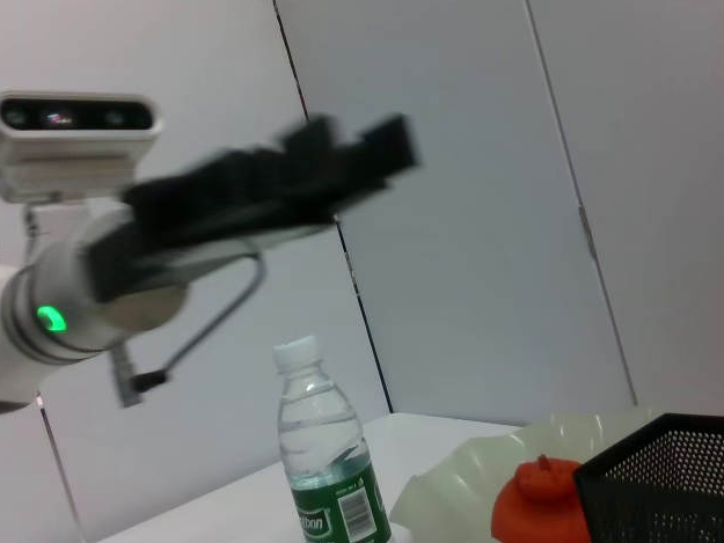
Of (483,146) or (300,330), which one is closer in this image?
(483,146)

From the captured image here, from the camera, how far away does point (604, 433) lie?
0.530 meters

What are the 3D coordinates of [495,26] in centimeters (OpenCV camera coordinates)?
(12.0, -22.2, 63.7)

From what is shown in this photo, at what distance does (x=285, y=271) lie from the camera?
3.030 feet

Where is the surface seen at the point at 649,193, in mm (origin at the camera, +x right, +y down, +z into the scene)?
(225, -61, 550)

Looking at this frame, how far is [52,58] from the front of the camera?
2.690 ft

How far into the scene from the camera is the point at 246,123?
0.916 m

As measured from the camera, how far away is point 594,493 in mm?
295

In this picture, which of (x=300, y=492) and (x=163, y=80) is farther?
(x=163, y=80)

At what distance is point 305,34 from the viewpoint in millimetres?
908

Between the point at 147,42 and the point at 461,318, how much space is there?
508 mm

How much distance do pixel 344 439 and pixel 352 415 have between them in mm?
21

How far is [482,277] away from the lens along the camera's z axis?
0.741 meters

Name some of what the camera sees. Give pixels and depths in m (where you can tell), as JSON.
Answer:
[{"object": "orange", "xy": [539, 497], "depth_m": 0.419}, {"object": "bottle", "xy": [324, 468], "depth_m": 0.475}, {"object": "green fruit plate", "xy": [463, 485], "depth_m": 0.527}, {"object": "pen holder", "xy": [666, 485]}]

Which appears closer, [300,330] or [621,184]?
[621,184]

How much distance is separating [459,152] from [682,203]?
0.249 meters

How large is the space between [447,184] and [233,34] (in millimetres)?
378

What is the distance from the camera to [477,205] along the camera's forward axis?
718mm
